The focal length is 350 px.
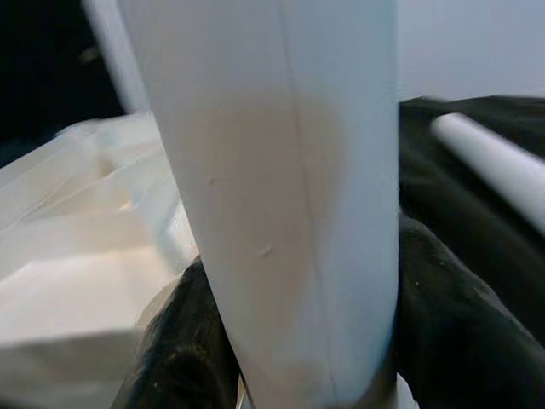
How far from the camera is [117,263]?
0.927 ft

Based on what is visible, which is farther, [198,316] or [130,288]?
[130,288]

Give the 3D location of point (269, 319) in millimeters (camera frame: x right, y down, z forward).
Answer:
(-1, 20, 58)

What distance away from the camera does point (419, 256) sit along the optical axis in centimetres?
6.4

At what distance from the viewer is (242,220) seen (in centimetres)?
5.4

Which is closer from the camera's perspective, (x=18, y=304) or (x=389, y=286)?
(x=389, y=286)

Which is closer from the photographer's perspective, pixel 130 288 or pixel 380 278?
pixel 380 278

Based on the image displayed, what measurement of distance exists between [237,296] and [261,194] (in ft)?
0.062

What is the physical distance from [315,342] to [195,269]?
2.8 centimetres

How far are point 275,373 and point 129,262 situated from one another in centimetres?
25.2

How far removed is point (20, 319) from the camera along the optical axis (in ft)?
0.760

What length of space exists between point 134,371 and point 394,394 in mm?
50

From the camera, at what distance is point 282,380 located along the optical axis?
0.063 metres

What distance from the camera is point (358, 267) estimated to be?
0.056 metres

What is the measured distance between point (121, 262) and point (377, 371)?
0.865 feet

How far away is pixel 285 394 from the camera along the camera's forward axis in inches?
2.51

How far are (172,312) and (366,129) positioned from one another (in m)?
0.046

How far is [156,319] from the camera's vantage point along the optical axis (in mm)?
64

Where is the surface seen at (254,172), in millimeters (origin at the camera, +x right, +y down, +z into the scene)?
(-3, -4, 52)

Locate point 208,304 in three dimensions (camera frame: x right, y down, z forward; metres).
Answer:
(-0.012, 0.019, 0.063)

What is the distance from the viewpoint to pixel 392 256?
2.39 inches
